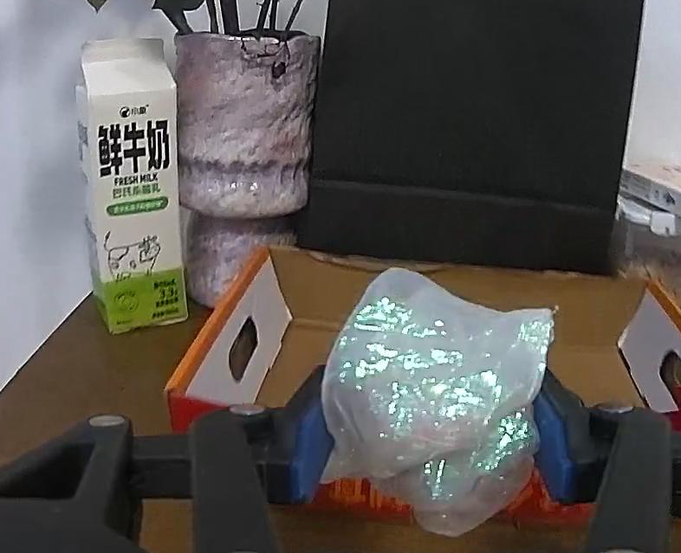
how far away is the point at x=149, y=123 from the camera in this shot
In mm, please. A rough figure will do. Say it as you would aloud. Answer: four hundred seventy-eight millimetres
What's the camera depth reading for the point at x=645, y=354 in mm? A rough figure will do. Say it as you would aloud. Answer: four hundred seventy-five millimetres
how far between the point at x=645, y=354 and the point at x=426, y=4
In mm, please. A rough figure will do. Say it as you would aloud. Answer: three hundred thirty millimetres
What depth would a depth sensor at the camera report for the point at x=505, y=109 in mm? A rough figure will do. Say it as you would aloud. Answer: four hundred eighty-seven millimetres
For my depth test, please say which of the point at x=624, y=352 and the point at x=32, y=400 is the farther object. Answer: the point at x=624, y=352
